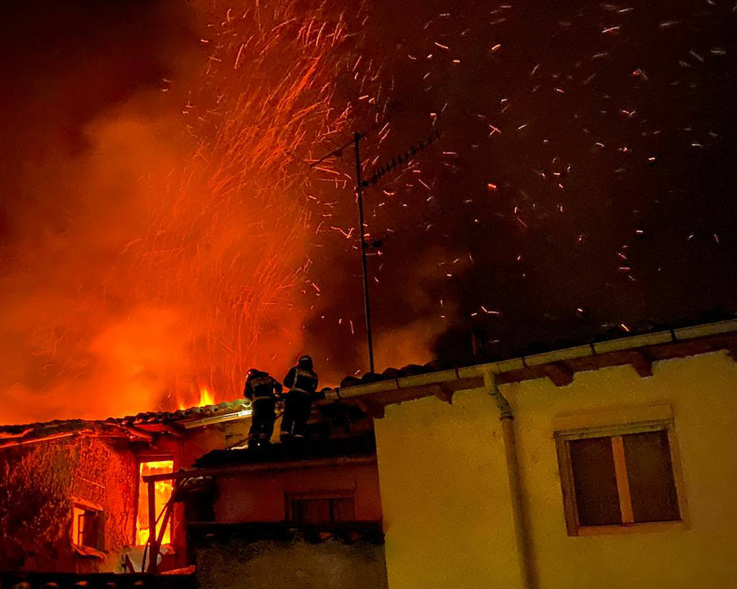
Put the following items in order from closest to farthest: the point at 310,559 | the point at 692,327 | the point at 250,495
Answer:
the point at 692,327, the point at 310,559, the point at 250,495

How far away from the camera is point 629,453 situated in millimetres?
8873

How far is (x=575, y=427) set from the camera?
9.01 metres

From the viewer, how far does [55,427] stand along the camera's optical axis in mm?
13782

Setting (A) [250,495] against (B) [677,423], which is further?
(A) [250,495]

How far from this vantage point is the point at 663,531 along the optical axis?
27.5ft

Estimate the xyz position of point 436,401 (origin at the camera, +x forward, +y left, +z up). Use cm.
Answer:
(977, -84, -133)

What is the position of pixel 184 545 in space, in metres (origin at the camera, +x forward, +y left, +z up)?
(15.12, 3.55, -4.85)

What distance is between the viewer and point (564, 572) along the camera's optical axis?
340 inches

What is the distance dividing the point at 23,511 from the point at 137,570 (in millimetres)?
2801

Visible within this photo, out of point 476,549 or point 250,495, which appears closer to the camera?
point 476,549

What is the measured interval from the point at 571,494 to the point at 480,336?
3.21 m

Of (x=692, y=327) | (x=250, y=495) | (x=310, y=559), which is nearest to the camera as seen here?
(x=692, y=327)

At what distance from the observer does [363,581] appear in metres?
9.64

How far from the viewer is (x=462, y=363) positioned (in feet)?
30.4

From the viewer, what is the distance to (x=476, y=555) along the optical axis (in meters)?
9.06

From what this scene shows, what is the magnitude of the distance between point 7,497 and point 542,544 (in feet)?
31.2

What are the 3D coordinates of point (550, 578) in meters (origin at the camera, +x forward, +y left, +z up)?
(8.66, -2.01, -3.14)

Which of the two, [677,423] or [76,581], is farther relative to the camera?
[76,581]

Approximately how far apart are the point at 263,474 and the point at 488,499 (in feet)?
14.9

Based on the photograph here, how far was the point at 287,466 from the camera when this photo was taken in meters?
11.9

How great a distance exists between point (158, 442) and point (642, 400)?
10596 millimetres

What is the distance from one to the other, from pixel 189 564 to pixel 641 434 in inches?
326
